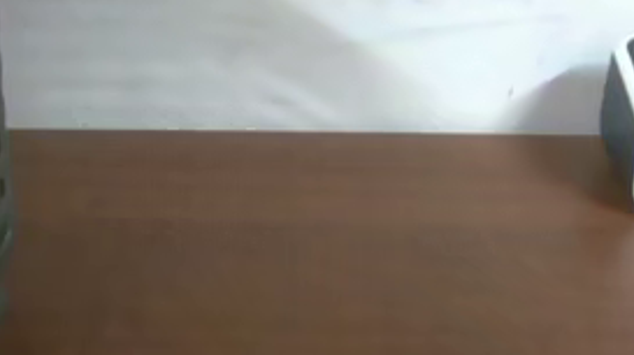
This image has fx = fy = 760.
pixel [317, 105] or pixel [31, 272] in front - pixel [31, 272]
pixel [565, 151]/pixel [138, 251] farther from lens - pixel [565, 151]
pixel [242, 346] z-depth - 38.4 centimetres
